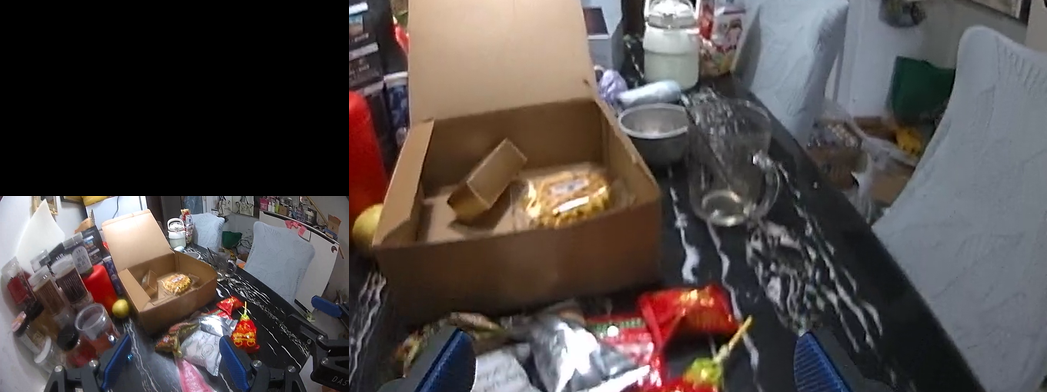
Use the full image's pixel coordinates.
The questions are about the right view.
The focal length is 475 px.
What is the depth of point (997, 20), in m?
1.621
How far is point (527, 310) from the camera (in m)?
0.395
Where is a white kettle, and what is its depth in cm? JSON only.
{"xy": [671, 30], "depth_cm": 75.8}
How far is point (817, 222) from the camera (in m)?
0.492
